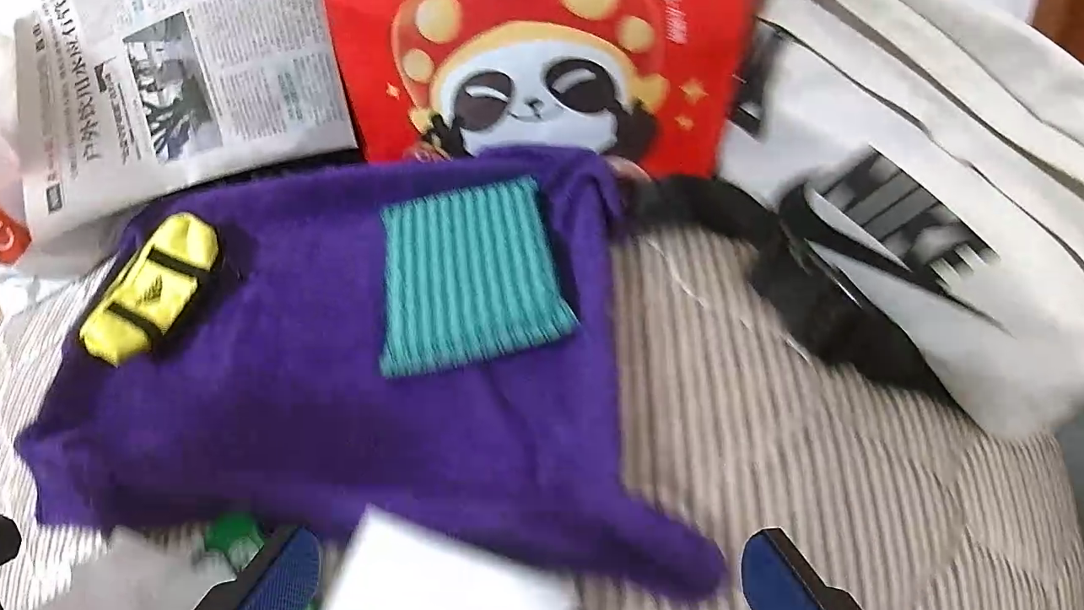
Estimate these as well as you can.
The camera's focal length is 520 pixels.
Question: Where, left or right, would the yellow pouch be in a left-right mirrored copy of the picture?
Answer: right

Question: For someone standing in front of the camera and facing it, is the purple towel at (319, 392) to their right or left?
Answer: right

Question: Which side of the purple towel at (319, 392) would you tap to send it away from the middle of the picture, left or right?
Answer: right

